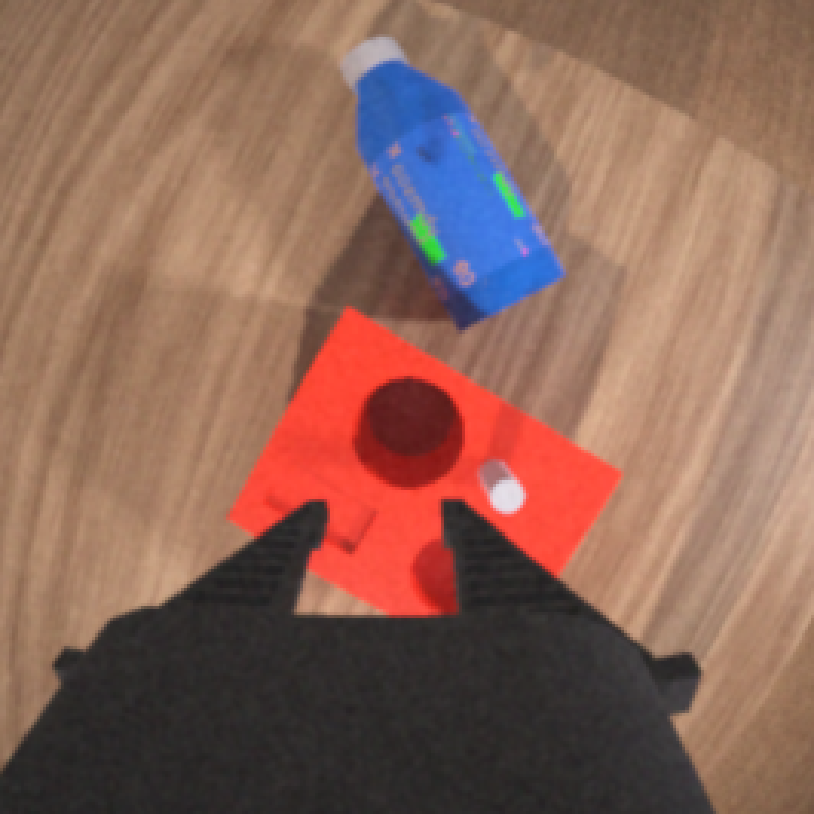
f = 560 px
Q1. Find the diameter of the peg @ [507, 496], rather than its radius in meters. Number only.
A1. 0.010

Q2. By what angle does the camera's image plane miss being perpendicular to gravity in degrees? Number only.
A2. 5

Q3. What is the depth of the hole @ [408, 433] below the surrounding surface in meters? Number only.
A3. 0.068

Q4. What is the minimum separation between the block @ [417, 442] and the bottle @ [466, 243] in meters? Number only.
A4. 0.015

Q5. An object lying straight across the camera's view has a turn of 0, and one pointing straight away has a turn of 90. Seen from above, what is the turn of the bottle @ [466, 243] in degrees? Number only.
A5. 61

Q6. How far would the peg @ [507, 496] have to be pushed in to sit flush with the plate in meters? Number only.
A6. 0.034

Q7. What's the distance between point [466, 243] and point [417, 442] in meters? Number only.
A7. 0.102

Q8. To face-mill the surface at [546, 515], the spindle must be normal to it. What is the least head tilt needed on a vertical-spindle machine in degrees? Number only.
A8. 0

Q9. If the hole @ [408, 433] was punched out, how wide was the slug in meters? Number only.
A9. 0.041

